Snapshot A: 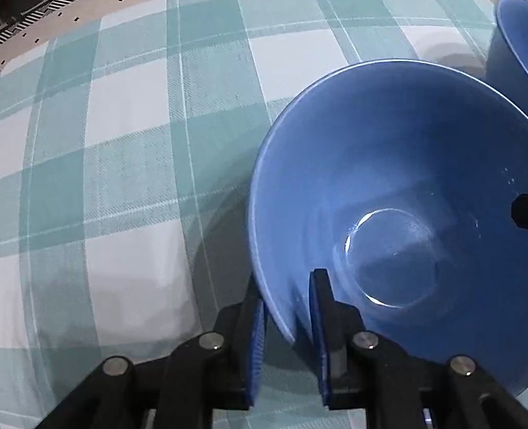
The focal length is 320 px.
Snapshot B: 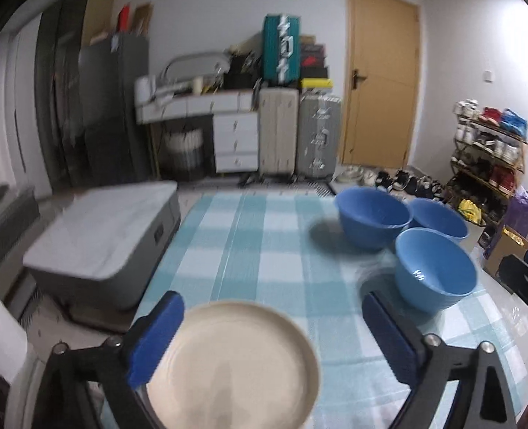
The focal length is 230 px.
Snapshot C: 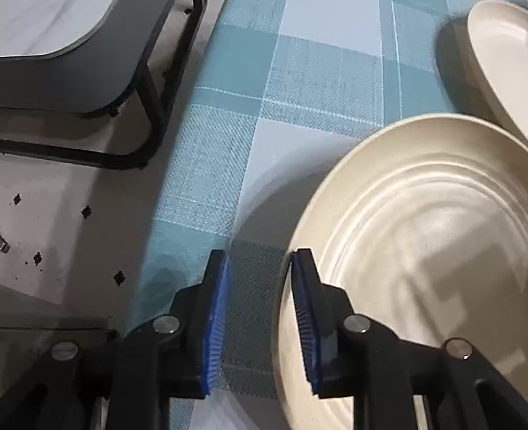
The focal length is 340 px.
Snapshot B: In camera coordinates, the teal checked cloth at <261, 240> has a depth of 46.6 cm.
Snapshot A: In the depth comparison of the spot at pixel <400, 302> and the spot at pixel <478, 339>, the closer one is the spot at pixel <478, 339>.
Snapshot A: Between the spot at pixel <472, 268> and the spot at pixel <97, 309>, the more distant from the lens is the spot at pixel <97, 309>.
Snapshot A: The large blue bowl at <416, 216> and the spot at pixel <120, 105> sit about 23.7 cm from each other.
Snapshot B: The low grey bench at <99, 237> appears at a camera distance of 62.1 cm.
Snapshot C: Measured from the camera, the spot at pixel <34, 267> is 56.8 cm away.
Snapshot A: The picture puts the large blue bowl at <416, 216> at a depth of 18.1 cm.
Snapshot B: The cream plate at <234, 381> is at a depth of 21.4 cm.
